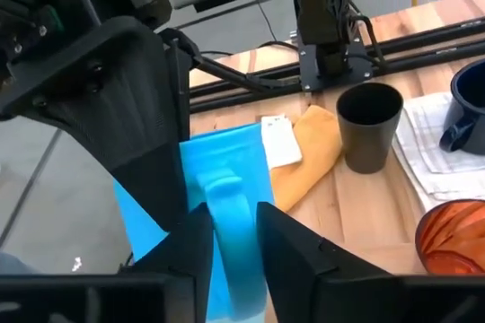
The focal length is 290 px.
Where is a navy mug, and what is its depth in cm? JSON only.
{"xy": [471, 126], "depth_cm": 36.3}
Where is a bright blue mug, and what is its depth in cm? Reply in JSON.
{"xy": [224, 164], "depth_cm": 11.4}
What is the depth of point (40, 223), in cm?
199.0
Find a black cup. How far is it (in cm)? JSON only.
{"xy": [370, 103], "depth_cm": 40.0}
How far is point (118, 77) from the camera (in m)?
0.108
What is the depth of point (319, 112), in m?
0.503
